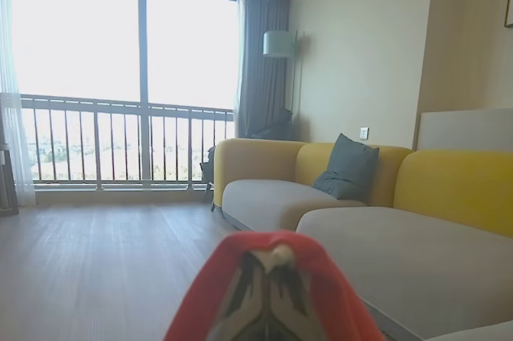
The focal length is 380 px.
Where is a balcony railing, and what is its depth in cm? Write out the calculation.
Pixel: (118, 135)
Opposite edges: (122, 185), (128, 102)
Span in the image = √((128 - 122)² + (185 - 102)²) = 83 px
Real span ≈ 73.3 cm
Depth = focal length · real span / span in the image = 380 · 73.3 / 83 = 335.6 cm
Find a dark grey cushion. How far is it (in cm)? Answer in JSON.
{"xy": [351, 166], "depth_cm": 210.5}
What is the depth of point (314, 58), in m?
3.255
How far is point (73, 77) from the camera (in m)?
3.049
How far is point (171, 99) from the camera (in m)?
3.414
